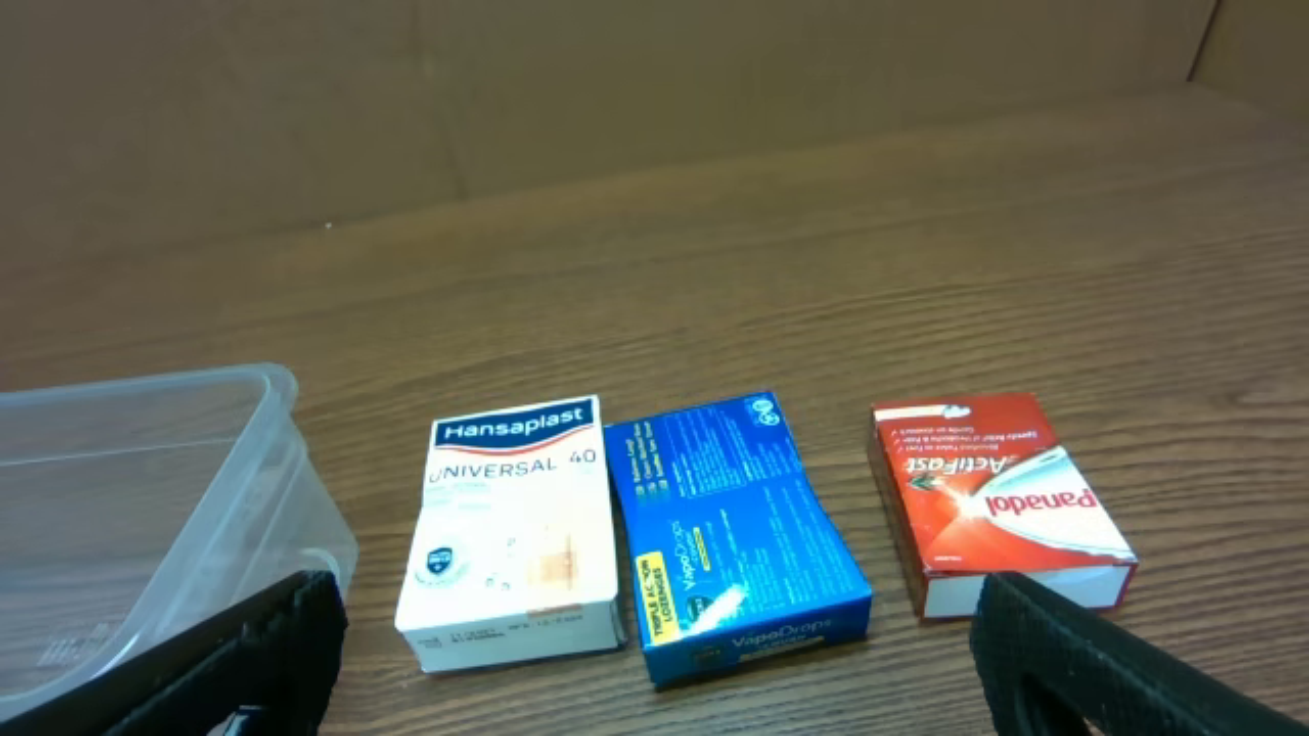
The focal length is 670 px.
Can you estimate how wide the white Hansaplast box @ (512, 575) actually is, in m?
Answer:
0.077 meters
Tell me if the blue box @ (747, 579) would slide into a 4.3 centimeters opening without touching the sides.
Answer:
no
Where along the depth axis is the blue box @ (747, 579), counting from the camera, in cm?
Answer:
23.4 centimeters
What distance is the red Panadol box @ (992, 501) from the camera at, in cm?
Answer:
24.8 centimeters
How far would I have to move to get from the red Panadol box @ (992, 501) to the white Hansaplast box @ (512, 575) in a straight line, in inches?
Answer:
7.1 inches
